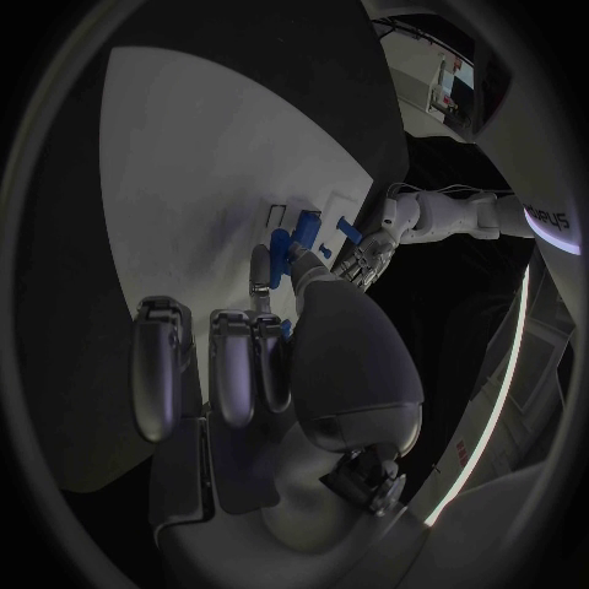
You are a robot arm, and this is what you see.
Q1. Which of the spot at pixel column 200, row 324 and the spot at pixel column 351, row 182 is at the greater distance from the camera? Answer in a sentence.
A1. Of the spot at pixel column 200, row 324 and the spot at pixel column 351, row 182, the one sitting further away is the spot at pixel column 351, row 182.

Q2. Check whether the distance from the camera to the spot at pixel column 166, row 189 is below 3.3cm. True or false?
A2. false

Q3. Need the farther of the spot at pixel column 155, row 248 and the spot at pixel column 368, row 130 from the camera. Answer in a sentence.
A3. From the camera's viewpoint, the farther of the spot at pixel column 155, row 248 and the spot at pixel column 368, row 130 is the spot at pixel column 368, row 130.

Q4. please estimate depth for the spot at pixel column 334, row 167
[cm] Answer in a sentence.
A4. The spot at pixel column 334, row 167 lies at roughly 17.7cm from the camera.

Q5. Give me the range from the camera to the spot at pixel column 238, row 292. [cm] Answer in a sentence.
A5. The camera is separated from the spot at pixel column 238, row 292 by 18.2cm.

